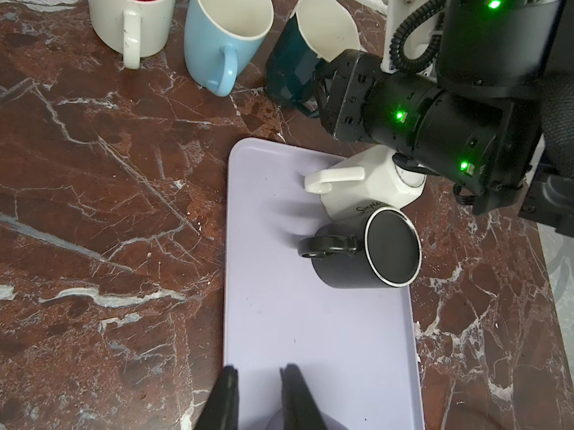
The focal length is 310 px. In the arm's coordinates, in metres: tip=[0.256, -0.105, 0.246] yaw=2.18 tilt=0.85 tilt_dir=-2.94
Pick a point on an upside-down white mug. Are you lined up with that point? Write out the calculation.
Upside-down white mug: at (369, 186)
Spot straight below the gripper: (157, 332)
Gap right in the image ≈ 0.204 m
Gap up in the image ≈ 0.142 m
Image right, in the arm's axes = (cos(yaw), sin(yaw)) = (cos(2.18), sin(2.18)) = (-0.572, 0.820)
Image up, in the arm's axes = (-sin(yaw), cos(yaw)) = (-0.820, -0.572)
Move = gap right · image right + gap up · image up = 0.204 · (-0.572, 0.820) + 0.142 · (-0.820, -0.572) = (-0.233, 0.086) m
Goal = tip + move = (0.256, -0.105) + (-0.233, 0.086) = (0.023, -0.019) m
Distance to move = √((-0.233)² + 0.086²) = 0.248 m
Lined up (within 0.02 m)? 0.248 ≥ 0.02, so no
